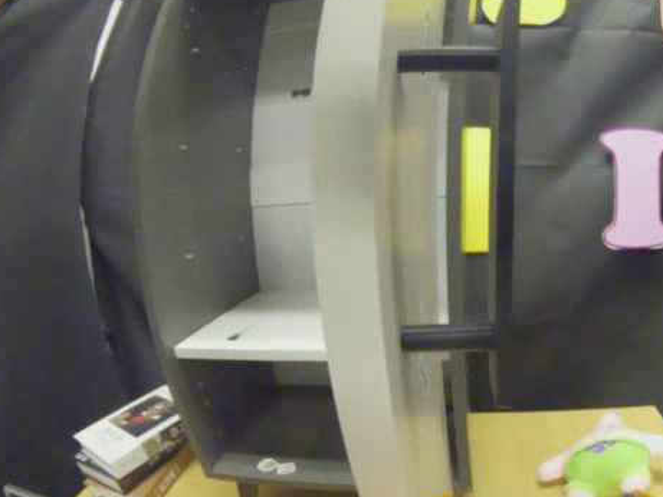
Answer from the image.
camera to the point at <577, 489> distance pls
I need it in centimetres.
50.6 cm.
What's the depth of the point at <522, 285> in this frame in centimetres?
81.2 cm.
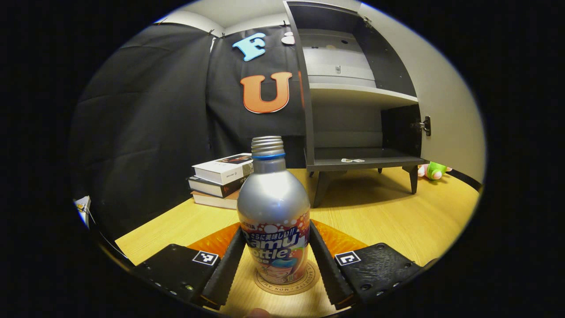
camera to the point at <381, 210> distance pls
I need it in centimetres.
28.0 cm.
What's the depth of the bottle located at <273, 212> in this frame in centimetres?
9.0 cm.
